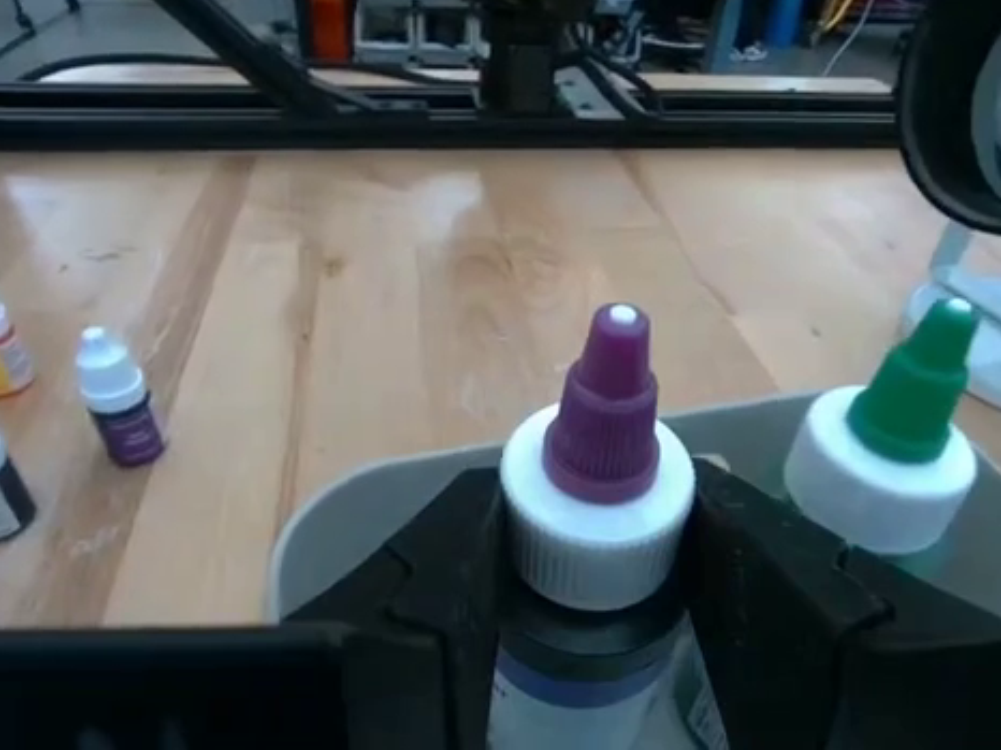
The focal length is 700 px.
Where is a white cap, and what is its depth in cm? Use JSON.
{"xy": [106, 370], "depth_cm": 21.0}
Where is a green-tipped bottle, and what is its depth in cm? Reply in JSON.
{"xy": [879, 471], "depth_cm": 10.9}
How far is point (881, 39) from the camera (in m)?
3.651
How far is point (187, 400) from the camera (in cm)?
25.8
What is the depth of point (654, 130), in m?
0.484
